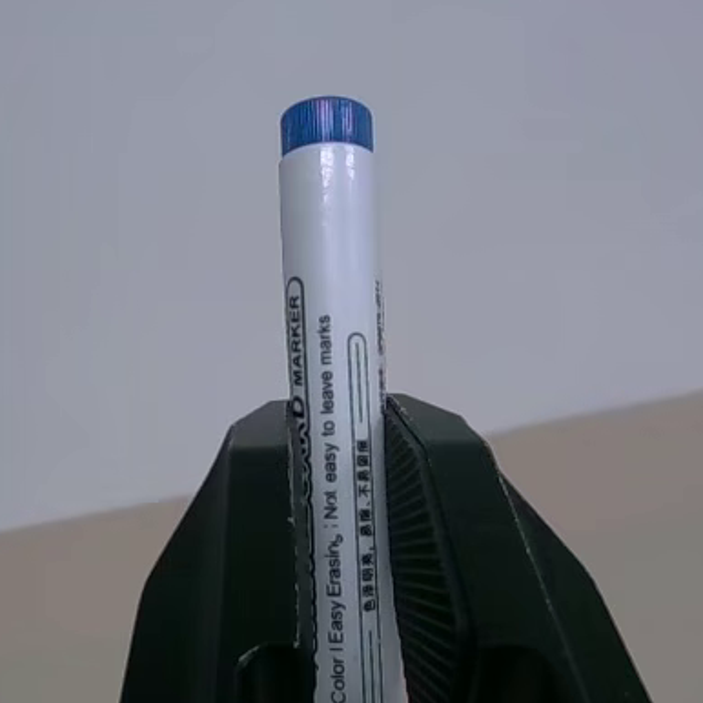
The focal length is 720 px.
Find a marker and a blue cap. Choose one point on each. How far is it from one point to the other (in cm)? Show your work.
Marker: pixel (334, 301), depth ≈ 9.1 cm
Blue cap: pixel (325, 119), depth ≈ 9.3 cm
Gap in the image plane ≈ 2.4 cm
Depth gap = 9.3 − 9.1 = 0.2 cm
Total distance = √(gap in the image plane² + depth gap²) = √(2.4² + 0.2²) = 2.4 cm
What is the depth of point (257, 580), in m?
0.06
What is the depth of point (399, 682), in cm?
8.6
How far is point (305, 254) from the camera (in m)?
0.09
